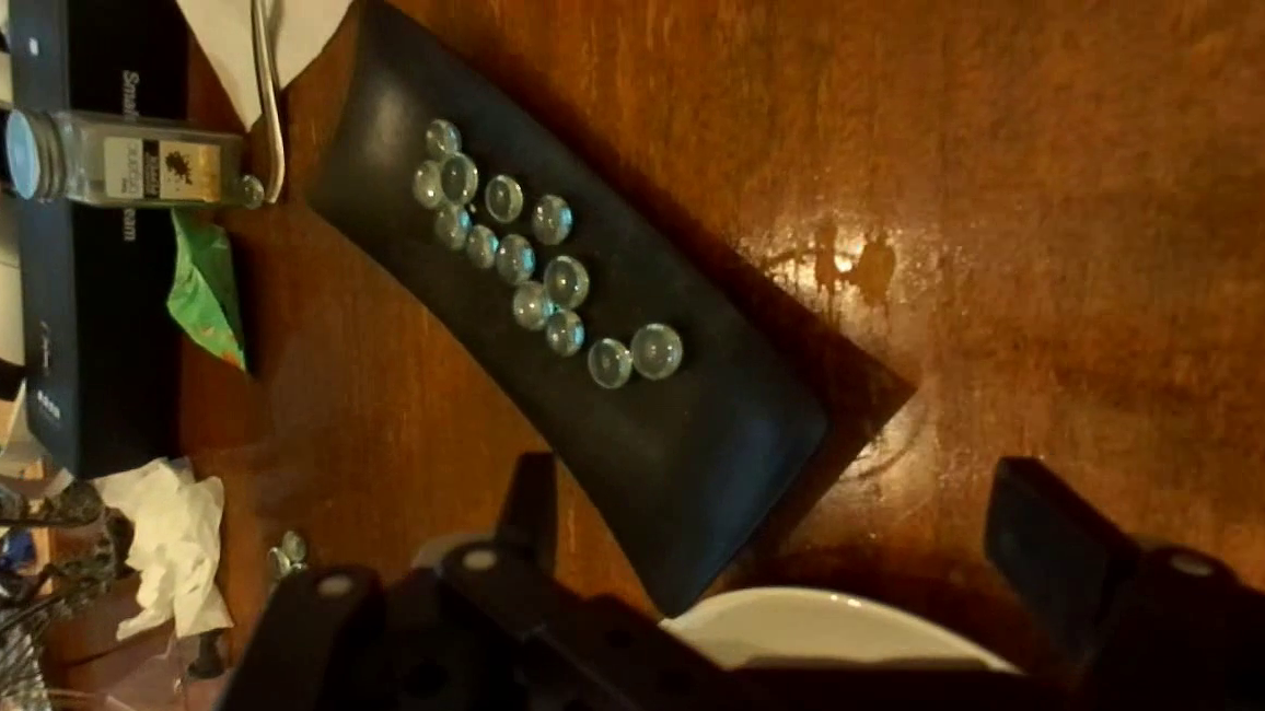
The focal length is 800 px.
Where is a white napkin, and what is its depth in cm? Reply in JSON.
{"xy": [171, 504], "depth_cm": 56.8}
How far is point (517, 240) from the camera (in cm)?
32.1
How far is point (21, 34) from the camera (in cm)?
47.1
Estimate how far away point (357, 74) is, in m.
0.355
